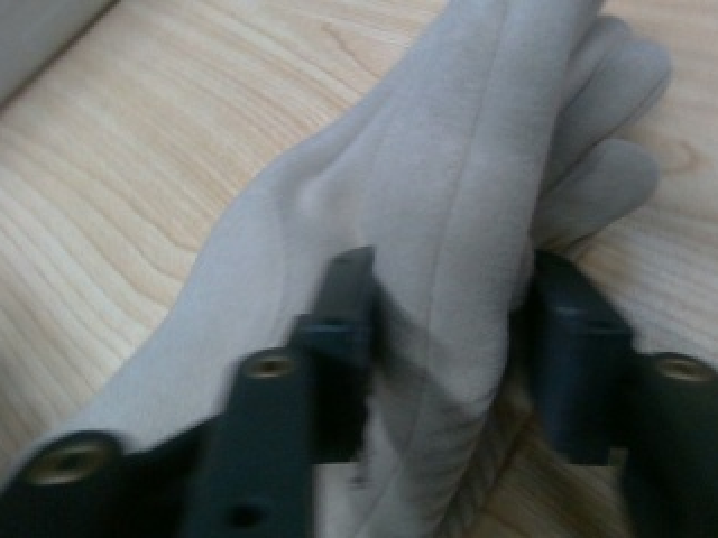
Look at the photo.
what is distance of point (402,348) to the camera
Report lengths in inches.
=> 3
what is distance of point (452,119) to the camera
Report lengths in inches.
=> 3
what is distance of point (501,128) to the camera
Report lengths in inches.
=> 3
what is distance of point (633,25) to the camera
Report lengths in inches.
=> 5
what is distance of point (63,285) to the camera
Report lengths in inches.
=> 7
what is distance of point (689,297) to the camera
Report lengths in inches.
=> 4
Could you work out the distance between point (452,119) and point (63,285)? Report lengths in inches.
=> 6
Now find how far point (689,297) is from point (633,25). Report lengths in inches.
=> 3
